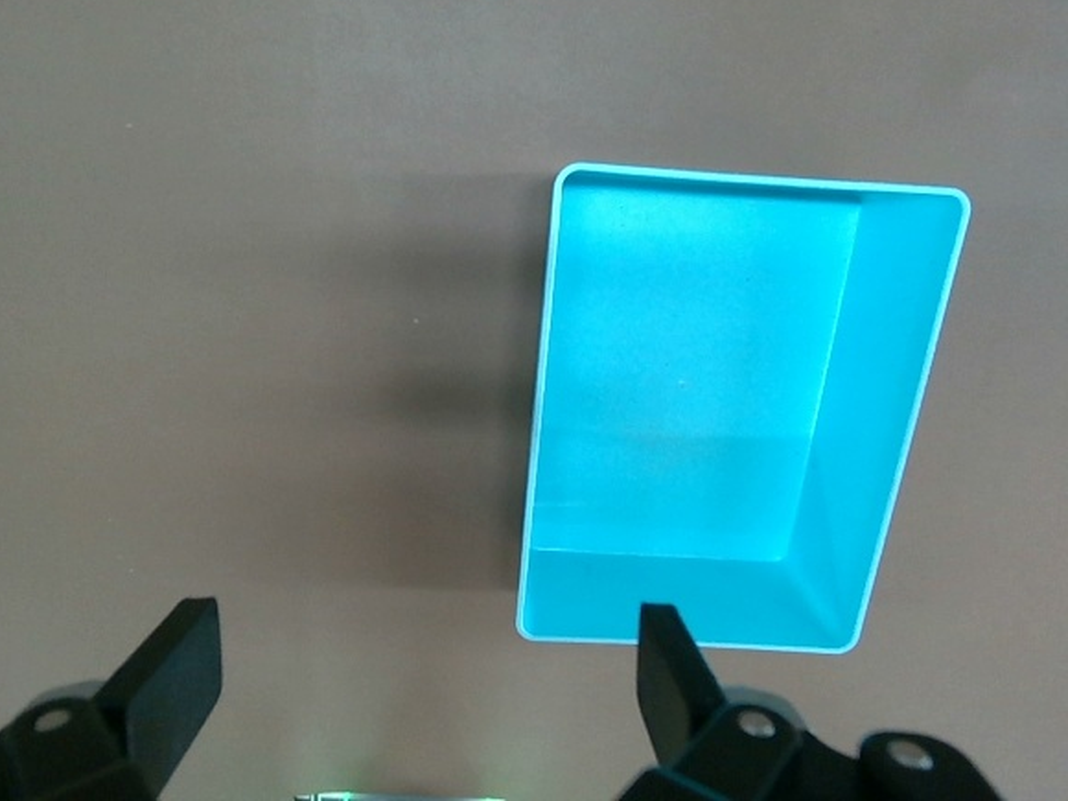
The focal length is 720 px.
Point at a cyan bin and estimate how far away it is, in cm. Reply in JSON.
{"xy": [895, 378], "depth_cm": 45.8}
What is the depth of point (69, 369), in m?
0.537
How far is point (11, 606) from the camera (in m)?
0.599
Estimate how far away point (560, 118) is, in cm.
48.6
